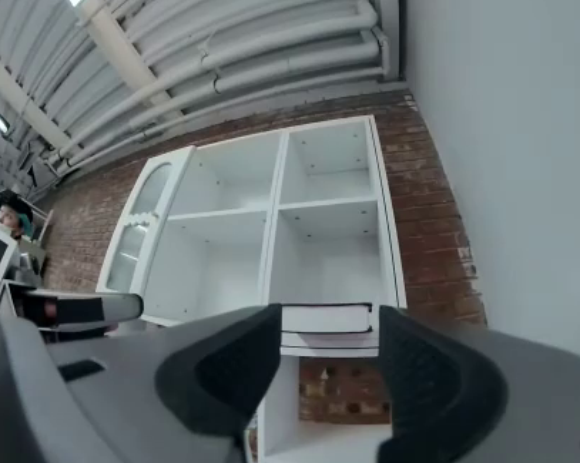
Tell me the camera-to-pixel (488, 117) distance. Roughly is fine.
15 inches

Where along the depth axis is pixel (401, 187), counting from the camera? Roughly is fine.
31 inches

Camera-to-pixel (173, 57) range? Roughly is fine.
52 inches

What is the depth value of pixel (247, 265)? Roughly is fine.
32 inches

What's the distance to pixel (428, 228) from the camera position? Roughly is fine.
27 inches

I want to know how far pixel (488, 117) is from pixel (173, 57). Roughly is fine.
81 inches

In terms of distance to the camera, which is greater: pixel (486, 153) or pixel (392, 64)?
Pixel (392, 64)

